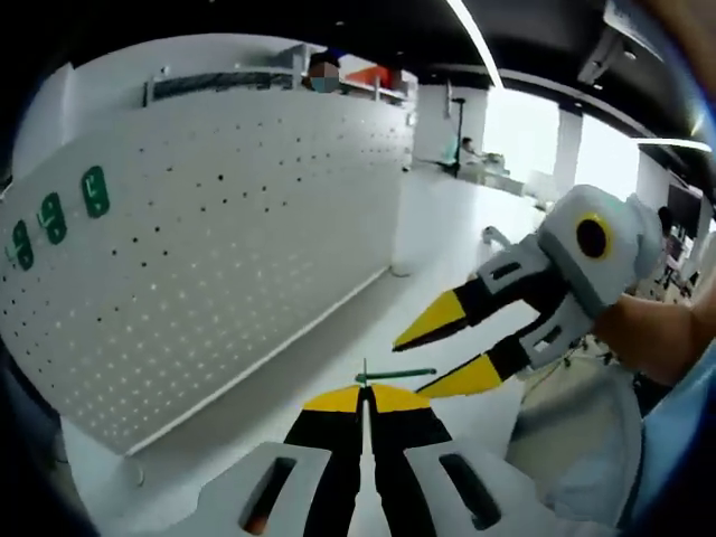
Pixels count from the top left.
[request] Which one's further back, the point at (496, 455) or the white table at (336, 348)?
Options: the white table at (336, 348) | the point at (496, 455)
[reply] the white table at (336, 348)
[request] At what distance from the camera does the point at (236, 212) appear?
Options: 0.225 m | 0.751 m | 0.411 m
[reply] 0.225 m
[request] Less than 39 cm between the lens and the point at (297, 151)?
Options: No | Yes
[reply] Yes
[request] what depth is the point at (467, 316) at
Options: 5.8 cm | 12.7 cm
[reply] 12.7 cm
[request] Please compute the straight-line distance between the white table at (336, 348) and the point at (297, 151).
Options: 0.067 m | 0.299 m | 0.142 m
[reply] 0.299 m
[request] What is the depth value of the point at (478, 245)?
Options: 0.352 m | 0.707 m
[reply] 0.707 m
